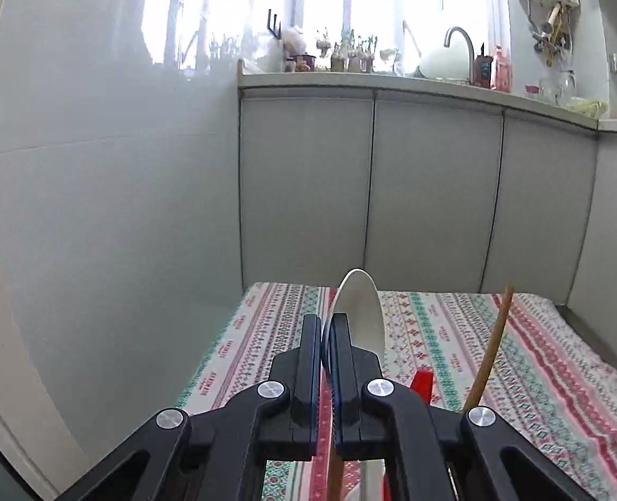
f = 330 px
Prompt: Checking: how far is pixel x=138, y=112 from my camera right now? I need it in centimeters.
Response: Maybe 47 cm.

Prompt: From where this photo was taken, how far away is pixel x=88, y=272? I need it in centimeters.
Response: It's roughly 40 cm from the lens.

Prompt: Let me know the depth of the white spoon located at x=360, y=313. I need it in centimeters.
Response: That's 13 cm.

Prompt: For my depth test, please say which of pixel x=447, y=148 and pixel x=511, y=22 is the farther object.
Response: My answer is pixel x=511, y=22.

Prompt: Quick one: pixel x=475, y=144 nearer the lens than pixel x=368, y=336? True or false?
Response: False

